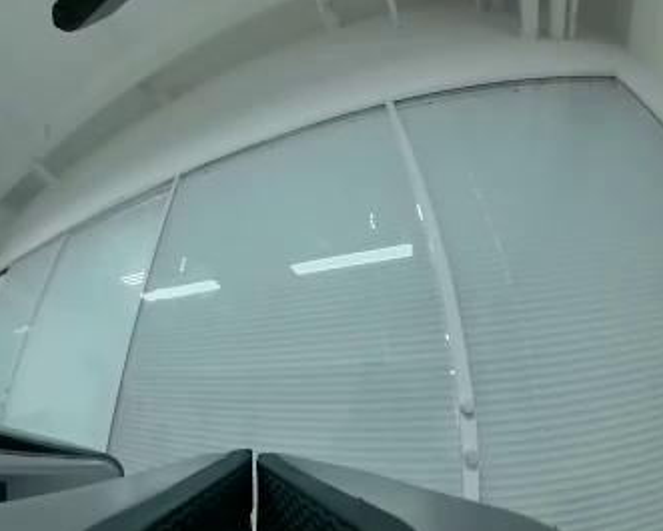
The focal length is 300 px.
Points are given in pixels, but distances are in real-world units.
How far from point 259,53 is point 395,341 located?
2.117 m

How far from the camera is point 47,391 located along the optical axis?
2.950 ft

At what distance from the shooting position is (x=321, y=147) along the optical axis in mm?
1215

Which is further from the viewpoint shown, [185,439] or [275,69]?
[275,69]

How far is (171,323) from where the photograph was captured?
3.060 ft

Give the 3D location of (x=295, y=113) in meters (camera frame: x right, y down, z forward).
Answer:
(-0.147, -0.731, 1.387)

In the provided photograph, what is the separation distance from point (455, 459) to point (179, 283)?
101.5 cm

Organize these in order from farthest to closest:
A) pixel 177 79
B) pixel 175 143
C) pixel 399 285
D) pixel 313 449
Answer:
pixel 177 79, pixel 175 143, pixel 399 285, pixel 313 449

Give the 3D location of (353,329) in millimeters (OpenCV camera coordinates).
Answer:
(60, 165, 786)

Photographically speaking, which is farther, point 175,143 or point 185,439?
point 175,143

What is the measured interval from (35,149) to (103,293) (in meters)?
2.214

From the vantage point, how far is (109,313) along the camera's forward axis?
3.417 feet

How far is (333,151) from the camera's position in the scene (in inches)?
46.58

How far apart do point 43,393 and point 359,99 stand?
1.999 meters

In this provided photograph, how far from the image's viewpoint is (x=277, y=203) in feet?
3.627

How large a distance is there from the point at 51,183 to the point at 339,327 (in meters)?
3.247

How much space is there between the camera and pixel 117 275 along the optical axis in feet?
3.793

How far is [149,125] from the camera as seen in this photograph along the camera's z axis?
6.399 ft

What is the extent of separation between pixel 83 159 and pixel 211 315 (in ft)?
8.501

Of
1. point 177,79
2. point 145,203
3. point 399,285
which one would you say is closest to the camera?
point 399,285

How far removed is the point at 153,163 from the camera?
1580mm

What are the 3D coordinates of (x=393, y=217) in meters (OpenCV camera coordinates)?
(0.190, -0.146, 0.945)

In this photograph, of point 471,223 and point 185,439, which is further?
point 471,223
